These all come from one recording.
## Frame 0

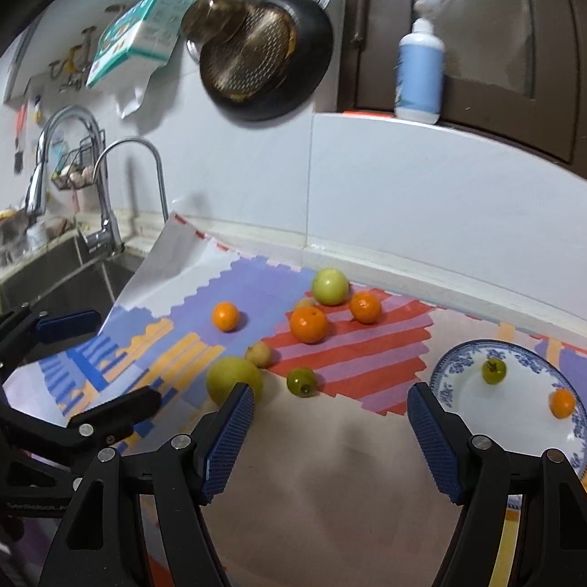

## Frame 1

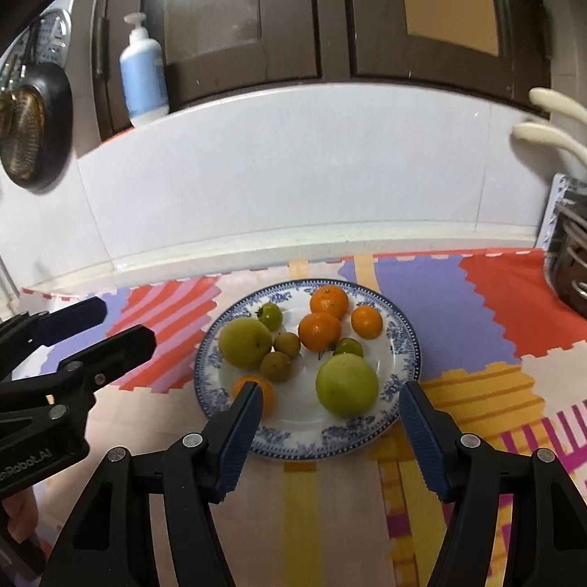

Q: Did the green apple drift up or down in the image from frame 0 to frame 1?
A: down
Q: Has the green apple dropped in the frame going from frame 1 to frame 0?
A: no
